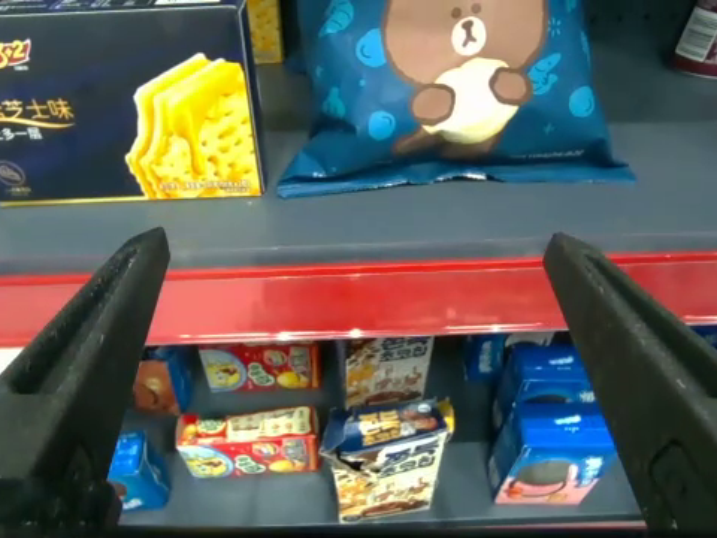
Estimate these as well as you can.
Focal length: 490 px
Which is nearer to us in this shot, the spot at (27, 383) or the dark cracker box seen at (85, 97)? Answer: The spot at (27, 383)
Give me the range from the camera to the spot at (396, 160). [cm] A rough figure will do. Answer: 28 cm
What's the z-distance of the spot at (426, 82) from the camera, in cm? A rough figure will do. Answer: 26 cm
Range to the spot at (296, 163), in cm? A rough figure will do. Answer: 29 cm
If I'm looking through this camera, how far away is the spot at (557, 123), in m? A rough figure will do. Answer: 0.28 m
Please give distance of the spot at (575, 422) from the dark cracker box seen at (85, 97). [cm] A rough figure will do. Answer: 51 cm
